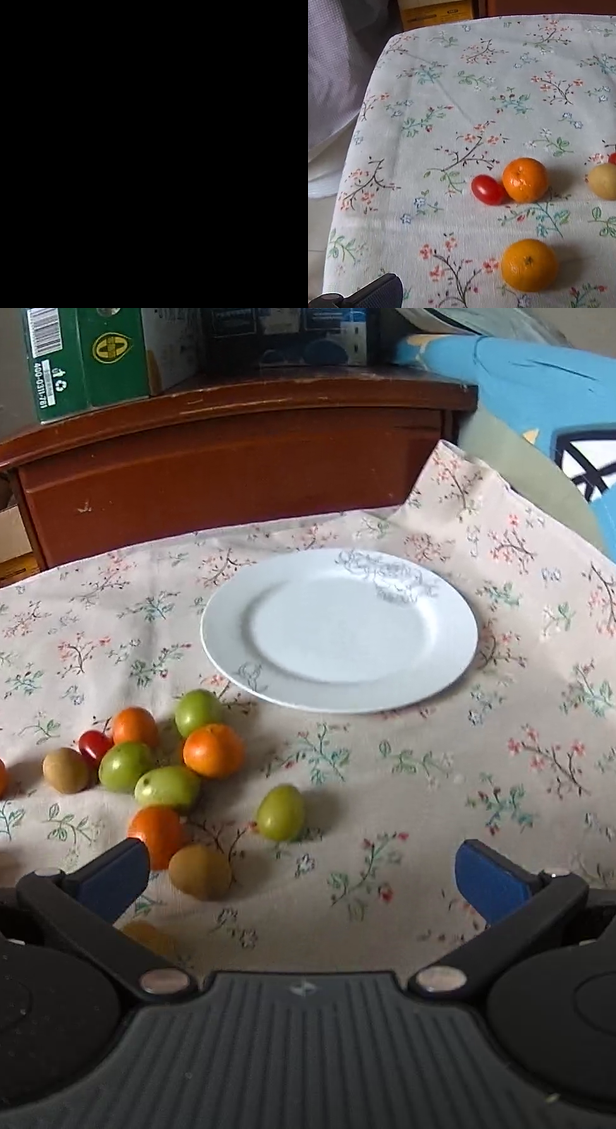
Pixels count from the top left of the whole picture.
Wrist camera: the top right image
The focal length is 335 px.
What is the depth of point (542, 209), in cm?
24.5
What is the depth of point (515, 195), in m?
0.238
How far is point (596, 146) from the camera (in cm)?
28.4
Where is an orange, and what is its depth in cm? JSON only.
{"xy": [529, 265], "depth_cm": 19.3}
